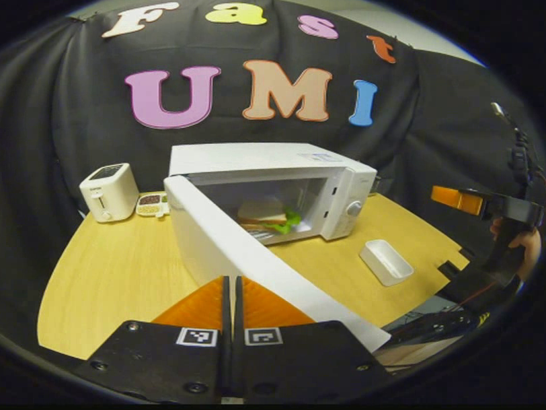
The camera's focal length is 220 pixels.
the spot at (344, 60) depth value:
64.9 centimetres
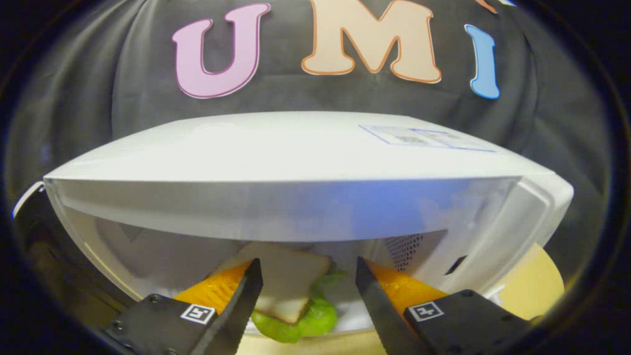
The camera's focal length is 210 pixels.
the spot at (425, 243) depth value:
9.8 centimetres
